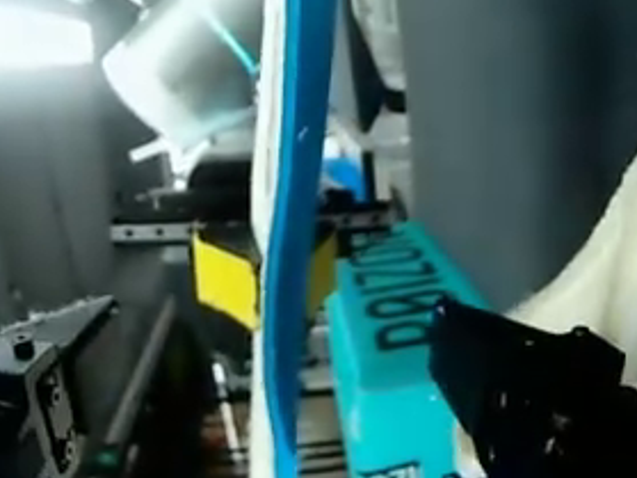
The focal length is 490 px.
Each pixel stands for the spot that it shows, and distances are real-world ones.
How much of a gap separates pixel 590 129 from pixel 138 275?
5.519 m

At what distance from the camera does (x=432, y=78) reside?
22.76 inches

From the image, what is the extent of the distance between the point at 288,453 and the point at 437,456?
0.373m

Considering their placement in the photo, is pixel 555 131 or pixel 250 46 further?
pixel 250 46

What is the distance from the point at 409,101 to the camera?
70.8 cm

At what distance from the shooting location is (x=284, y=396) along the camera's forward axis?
119 millimetres

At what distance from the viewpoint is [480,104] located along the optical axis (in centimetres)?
44.6

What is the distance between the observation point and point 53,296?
12.018ft

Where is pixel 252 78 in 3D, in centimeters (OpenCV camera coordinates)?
(-5.5, -13.2, 38.4)

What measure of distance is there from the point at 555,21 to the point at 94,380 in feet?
1.091

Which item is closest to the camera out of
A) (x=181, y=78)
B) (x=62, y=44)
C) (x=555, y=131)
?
(x=555, y=131)

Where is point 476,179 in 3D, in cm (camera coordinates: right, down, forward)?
(16.9, -5.8, 49.6)

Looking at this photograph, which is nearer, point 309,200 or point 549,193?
point 309,200

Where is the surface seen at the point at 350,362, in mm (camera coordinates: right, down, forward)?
(31, 118, 452)

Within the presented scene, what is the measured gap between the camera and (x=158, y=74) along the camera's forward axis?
34.4cm

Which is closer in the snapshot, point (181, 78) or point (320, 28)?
point (320, 28)

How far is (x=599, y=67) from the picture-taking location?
0.246m

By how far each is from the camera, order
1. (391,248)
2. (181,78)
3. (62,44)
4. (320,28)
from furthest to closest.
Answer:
(62,44) → (391,248) → (181,78) → (320,28)

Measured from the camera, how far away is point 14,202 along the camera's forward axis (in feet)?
10.437

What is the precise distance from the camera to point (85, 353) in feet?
0.310

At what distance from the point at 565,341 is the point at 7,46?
2.816 m

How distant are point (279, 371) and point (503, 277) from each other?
39.2 centimetres

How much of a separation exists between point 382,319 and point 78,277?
14.218 ft
